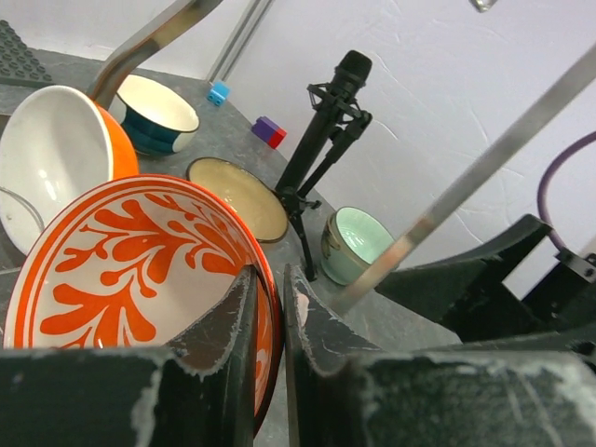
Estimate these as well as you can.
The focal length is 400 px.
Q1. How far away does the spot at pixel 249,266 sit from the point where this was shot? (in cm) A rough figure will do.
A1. About 14 centimeters.

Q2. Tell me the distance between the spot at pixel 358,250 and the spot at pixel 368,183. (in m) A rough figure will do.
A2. About 0.22 meters.

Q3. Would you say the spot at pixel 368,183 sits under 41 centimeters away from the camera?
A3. No.

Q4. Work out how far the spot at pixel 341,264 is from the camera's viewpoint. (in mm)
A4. About 528 millimeters.

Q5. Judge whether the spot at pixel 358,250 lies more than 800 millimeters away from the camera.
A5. No.

